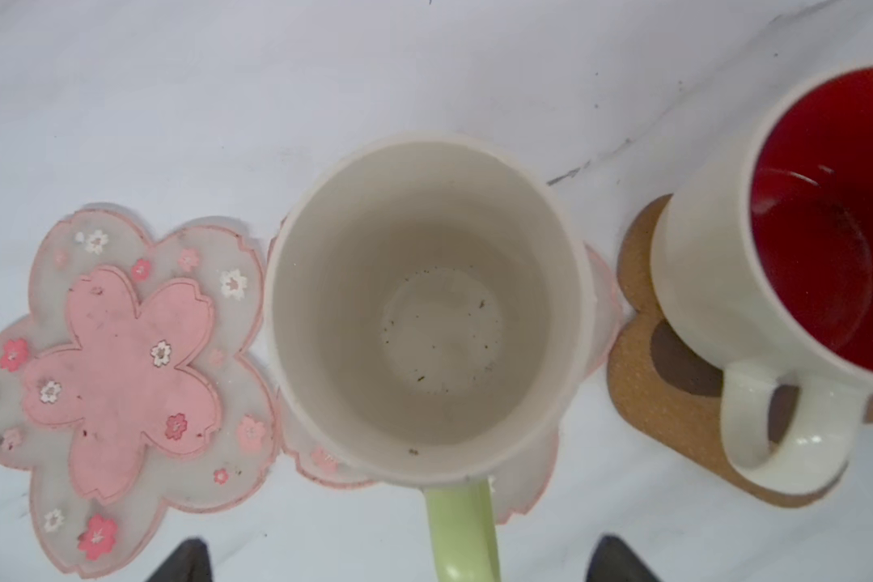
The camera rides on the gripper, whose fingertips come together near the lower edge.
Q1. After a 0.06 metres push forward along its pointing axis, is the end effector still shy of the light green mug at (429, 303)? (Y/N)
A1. Y

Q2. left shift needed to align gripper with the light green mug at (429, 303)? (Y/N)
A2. N

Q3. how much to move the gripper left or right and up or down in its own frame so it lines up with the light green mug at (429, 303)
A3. right by 0.017 metres and down by 0.036 metres

